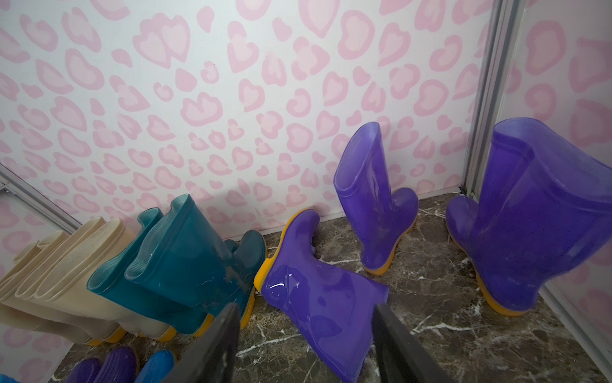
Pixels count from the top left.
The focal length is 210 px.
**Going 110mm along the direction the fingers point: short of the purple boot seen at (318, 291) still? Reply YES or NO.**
YES

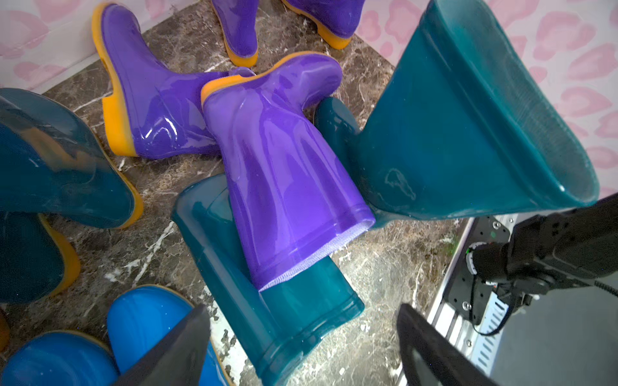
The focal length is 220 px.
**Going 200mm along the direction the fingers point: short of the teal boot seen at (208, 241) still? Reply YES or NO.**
NO

